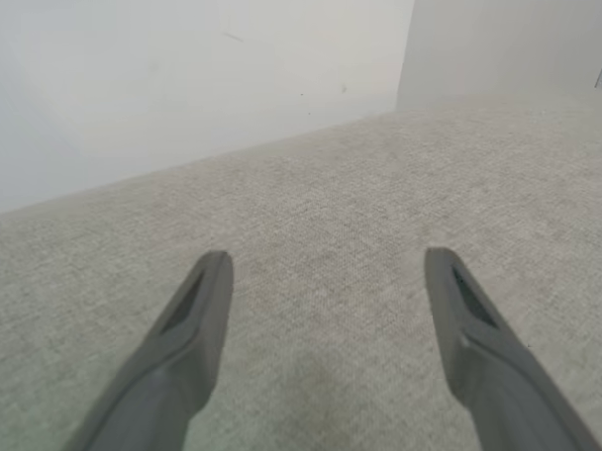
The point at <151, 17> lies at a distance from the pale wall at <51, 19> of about 7.3 centimeters.
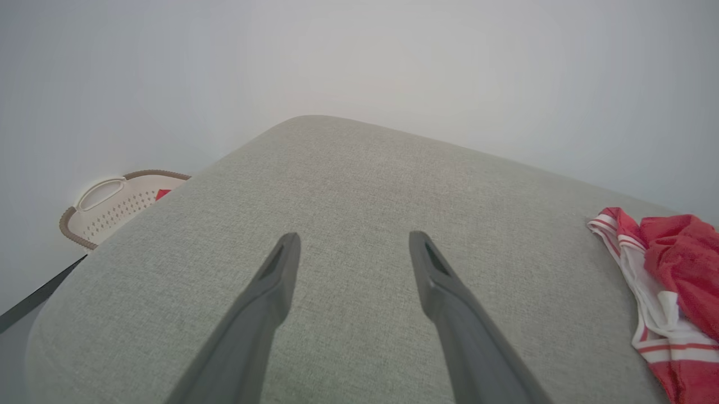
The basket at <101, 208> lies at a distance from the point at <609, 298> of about 88.9 centimeters.
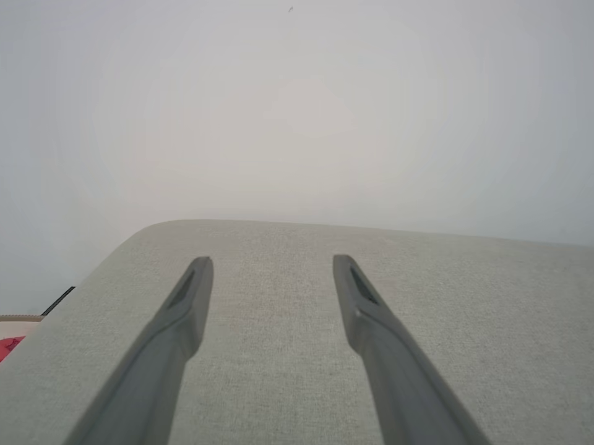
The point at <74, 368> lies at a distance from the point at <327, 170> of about 56.2 centimeters.
